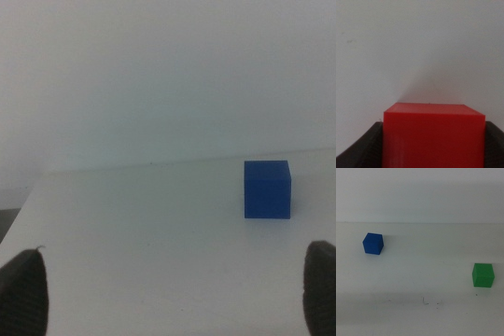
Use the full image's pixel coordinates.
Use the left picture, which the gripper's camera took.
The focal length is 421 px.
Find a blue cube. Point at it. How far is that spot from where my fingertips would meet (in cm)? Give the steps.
Where the fingertips would meet: at (179, 271), depth ≈ 11.9 cm
Blue cube: at (266, 189), depth ≈ 47.0 cm
Ahead = object depth − fingertip depth = 47.0 − 11.9 = 35.1 cm
Right of the fingertips ≈ 10.8 cm
Down from the fingertips ≈ -0.8 cm
Straight-line distance = √(ahead² + right² + down²) = √(35.1² + 10.8² + (-0.8)²) = 36.7 cm
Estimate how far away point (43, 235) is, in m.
0.51
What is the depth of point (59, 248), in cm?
48.1
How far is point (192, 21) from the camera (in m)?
0.57
